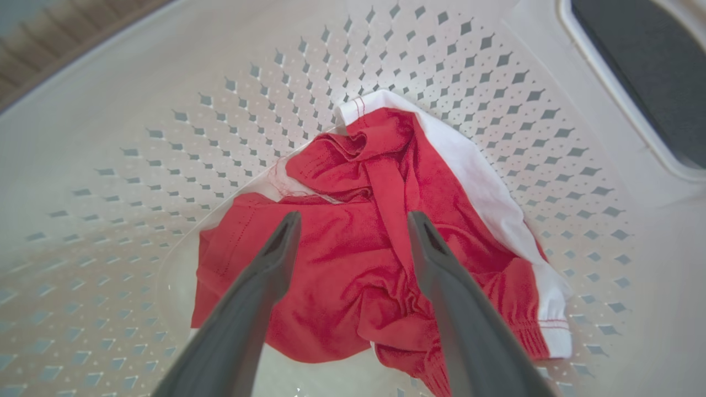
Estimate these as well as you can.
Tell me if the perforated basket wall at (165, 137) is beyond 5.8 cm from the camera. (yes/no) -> yes
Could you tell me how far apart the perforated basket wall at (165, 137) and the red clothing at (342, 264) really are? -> about 12.6 cm
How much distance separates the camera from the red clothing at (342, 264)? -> about 18.7 cm
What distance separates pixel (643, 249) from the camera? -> about 12.7 cm
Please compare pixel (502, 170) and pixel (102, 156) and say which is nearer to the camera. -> pixel (102, 156)
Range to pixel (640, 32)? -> about 18.2 cm
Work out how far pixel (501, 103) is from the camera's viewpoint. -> about 15.3 cm
